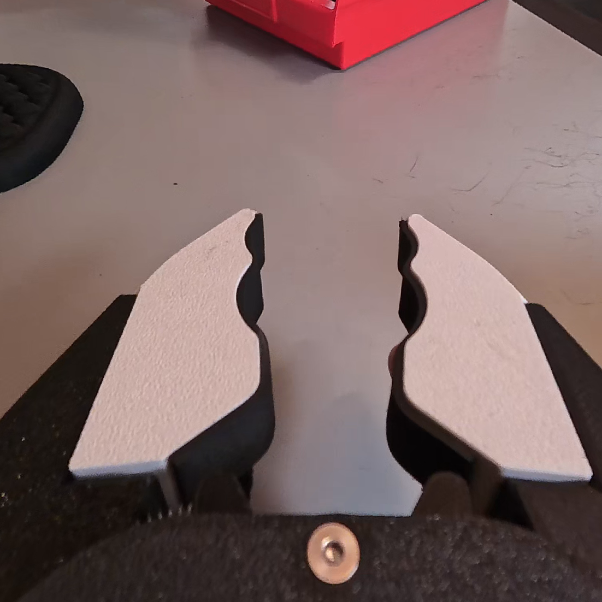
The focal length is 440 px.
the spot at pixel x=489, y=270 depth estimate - 99 mm
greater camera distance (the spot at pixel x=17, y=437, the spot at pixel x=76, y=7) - The spot at pixel x=76, y=7
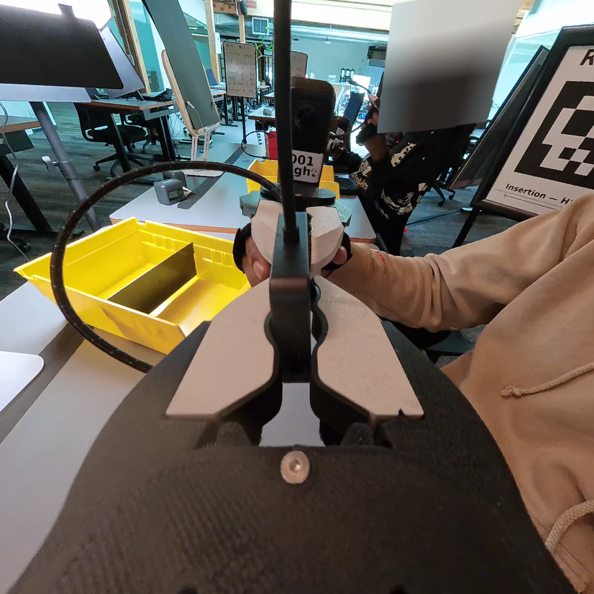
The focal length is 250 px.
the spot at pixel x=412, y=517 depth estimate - 43 mm
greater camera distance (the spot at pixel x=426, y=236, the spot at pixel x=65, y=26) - The spot at pixel x=426, y=236
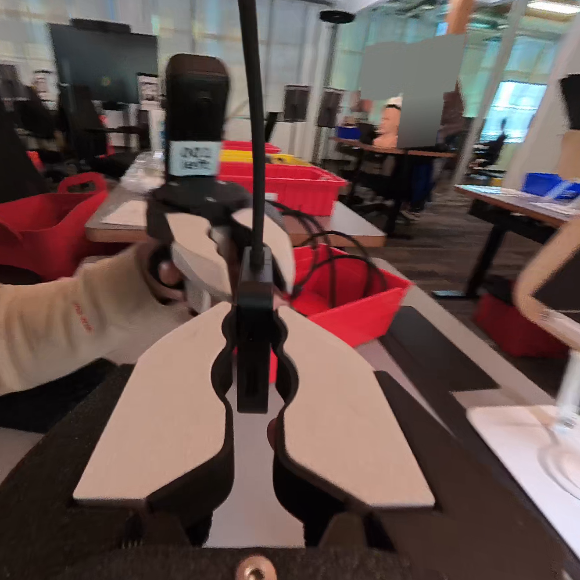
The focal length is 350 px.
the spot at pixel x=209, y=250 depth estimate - 211 mm
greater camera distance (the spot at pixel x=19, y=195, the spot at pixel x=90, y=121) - The spot at pixel x=90, y=121
